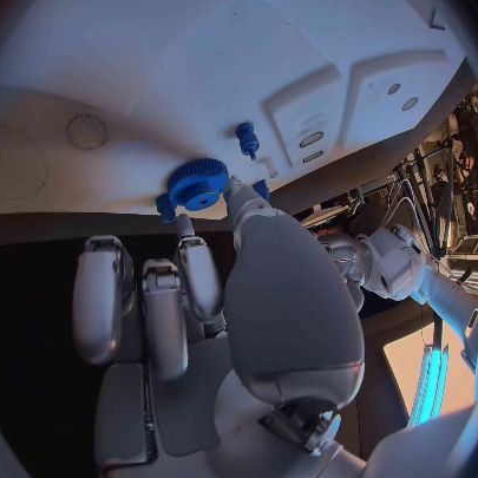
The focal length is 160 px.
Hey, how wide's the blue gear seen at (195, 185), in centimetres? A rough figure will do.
6
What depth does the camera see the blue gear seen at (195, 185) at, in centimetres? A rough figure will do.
14
